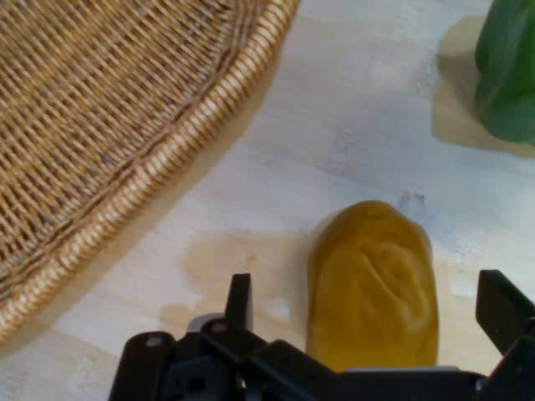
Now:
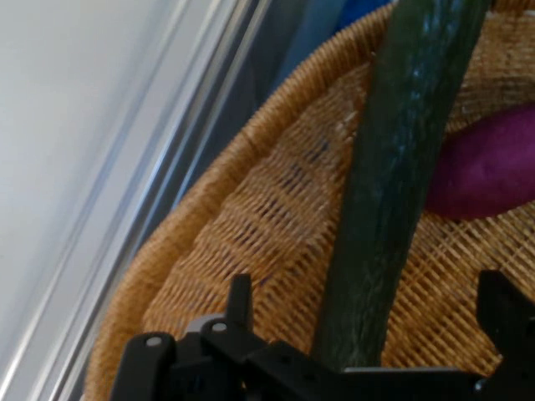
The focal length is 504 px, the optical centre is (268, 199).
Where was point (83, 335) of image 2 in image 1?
out of view
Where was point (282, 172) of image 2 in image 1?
out of view
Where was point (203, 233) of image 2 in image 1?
out of view
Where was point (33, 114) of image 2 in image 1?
out of view
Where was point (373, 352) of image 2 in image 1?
out of view
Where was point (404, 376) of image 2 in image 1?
on the gripper
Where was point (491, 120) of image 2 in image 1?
out of view
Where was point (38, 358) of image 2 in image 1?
out of view
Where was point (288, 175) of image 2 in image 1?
out of view
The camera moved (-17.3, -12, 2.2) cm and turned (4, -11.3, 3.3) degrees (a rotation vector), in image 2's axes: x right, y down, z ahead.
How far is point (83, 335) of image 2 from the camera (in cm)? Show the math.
Same point in image 1: out of view, so can't triangulate
Depth by eye ≈ 36.2 cm
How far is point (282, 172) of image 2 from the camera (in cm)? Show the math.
Same point in image 1: out of view, so can't triangulate
Depth by eye ≈ 28.2 cm
